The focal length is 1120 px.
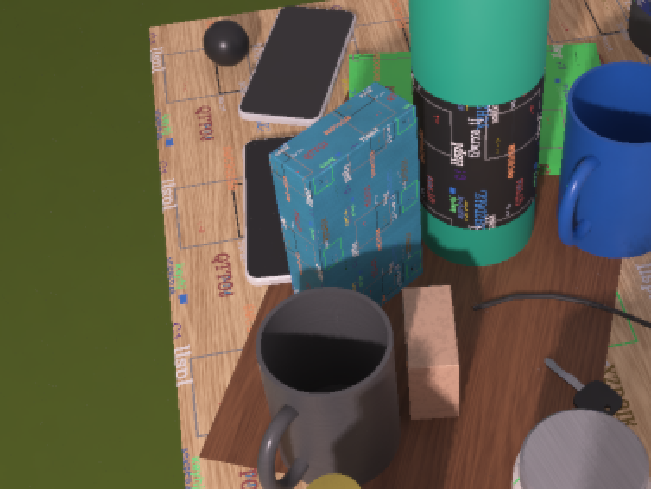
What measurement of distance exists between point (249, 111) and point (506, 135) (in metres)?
0.284

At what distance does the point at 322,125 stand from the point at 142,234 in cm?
110.2

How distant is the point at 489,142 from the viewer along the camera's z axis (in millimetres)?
727

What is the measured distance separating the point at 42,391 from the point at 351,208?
98.5cm

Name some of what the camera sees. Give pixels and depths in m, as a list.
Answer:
- key [589,393]: 0.733 m

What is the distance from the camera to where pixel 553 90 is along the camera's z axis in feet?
3.029

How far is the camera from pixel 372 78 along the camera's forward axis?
3.126 ft

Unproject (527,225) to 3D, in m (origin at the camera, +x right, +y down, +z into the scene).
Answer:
(0.148, -0.014, 0.812)

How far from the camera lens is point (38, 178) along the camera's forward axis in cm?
186.2

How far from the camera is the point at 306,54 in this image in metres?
0.986

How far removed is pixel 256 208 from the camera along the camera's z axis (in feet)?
2.844

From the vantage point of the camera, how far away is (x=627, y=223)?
0.783 m

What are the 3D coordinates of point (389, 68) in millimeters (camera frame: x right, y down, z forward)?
(55, -150, 960)

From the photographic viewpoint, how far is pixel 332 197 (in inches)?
27.07
